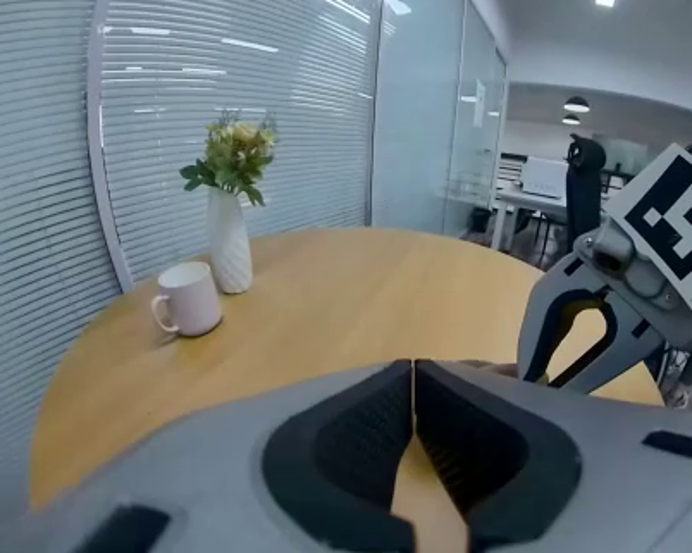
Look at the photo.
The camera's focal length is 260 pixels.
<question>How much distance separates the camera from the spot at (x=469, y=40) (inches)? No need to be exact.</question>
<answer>56 in.</answer>
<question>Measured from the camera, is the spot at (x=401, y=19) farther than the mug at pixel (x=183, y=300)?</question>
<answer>Yes.</answer>
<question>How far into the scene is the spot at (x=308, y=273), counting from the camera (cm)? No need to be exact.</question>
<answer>59 cm.</answer>
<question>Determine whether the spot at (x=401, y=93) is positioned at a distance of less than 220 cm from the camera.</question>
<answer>Yes.</answer>
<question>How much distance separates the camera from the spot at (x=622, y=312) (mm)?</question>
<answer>111 mm.</answer>
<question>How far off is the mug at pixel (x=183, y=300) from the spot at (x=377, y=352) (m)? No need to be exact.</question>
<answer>0.30 m.</answer>
